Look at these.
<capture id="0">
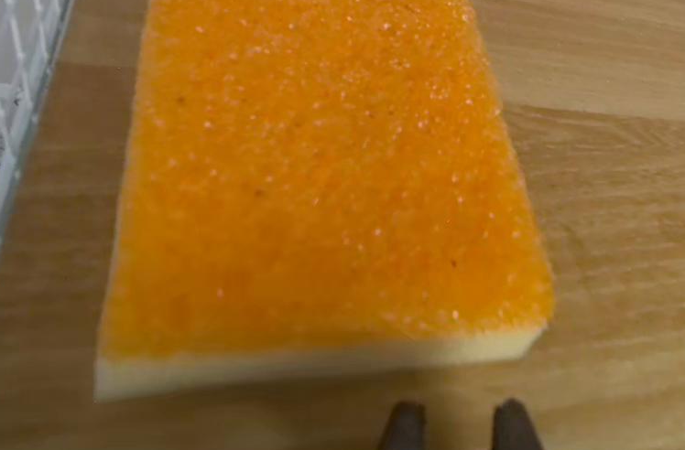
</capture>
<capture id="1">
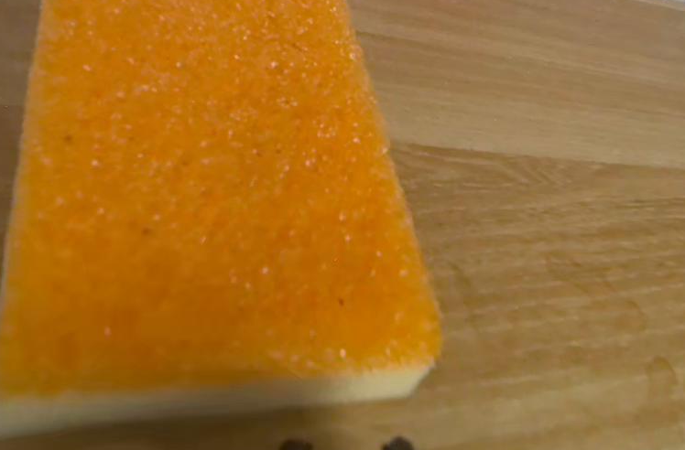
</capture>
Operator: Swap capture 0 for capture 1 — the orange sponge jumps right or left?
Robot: left
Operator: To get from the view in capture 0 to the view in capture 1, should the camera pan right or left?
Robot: right
